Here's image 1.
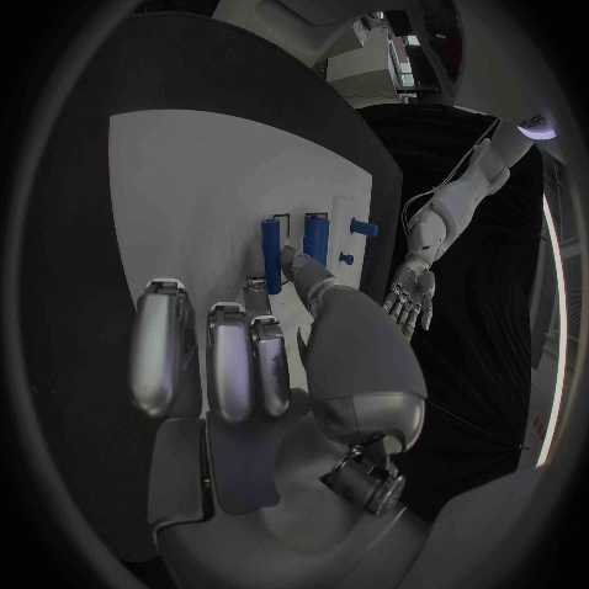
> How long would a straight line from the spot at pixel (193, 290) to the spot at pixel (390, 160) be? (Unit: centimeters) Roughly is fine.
54 centimeters
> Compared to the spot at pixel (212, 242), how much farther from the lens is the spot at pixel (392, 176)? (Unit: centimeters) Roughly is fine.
32 centimeters
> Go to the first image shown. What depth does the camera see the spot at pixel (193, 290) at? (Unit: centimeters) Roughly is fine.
11 centimeters
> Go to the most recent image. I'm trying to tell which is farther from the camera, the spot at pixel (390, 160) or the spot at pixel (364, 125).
the spot at pixel (390, 160)
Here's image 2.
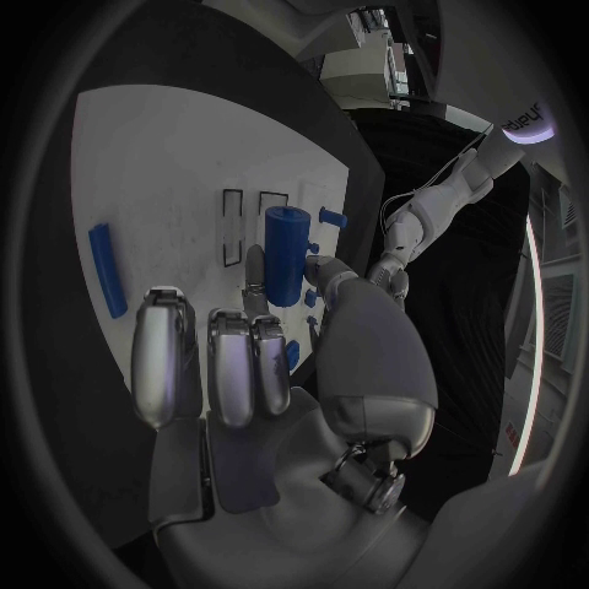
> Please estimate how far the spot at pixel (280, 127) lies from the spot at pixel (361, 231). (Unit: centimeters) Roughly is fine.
40 centimeters
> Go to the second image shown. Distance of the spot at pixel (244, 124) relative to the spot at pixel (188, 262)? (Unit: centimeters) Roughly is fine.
11 centimeters
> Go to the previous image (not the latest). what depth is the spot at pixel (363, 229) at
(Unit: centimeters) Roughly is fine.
24 centimeters
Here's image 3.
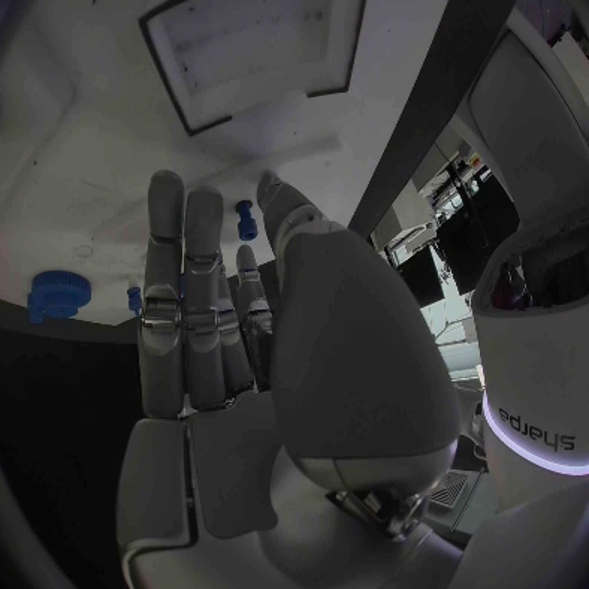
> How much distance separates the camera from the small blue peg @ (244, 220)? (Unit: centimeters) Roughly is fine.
12 centimeters
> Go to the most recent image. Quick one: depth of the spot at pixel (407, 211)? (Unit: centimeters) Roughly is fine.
133 centimeters
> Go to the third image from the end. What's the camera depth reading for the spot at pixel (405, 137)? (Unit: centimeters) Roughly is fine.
96 centimeters
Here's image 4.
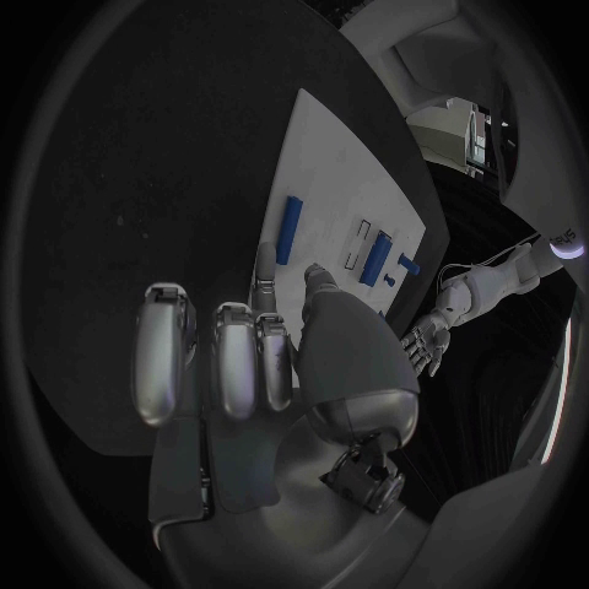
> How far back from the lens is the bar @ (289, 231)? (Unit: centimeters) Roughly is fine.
14 centimeters
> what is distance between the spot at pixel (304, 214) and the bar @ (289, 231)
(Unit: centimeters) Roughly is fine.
3 centimeters
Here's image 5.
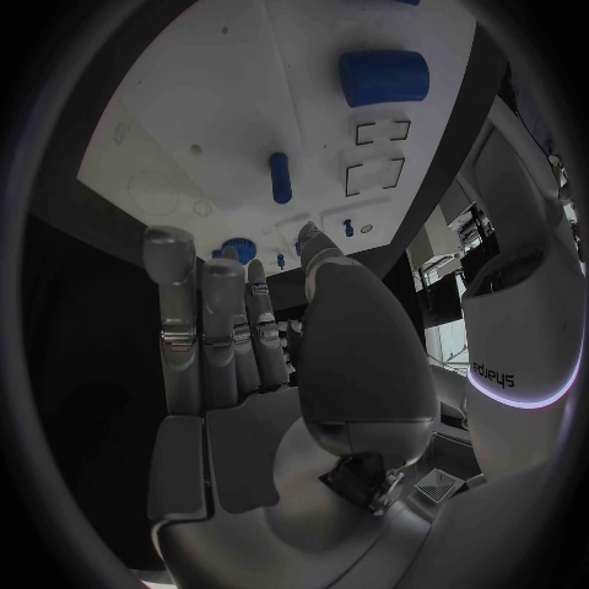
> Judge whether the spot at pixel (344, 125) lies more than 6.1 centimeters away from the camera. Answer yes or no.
yes
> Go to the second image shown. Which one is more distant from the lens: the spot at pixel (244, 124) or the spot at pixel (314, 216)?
the spot at pixel (314, 216)
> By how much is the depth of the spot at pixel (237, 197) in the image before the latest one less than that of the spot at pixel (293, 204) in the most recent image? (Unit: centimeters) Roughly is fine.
8 centimeters
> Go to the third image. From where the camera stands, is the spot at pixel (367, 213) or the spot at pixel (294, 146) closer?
the spot at pixel (294, 146)
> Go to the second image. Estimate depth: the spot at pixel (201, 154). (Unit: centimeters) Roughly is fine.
10 centimeters
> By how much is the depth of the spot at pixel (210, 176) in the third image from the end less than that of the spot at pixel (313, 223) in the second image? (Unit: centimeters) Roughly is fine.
14 centimeters
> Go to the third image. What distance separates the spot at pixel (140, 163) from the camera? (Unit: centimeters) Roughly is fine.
7 centimeters
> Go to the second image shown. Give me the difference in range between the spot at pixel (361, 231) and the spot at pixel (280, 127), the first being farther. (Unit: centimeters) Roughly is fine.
33 centimeters
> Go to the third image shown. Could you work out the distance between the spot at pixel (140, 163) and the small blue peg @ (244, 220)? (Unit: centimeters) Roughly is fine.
7 centimeters
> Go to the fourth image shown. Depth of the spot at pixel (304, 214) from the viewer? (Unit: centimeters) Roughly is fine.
15 centimeters
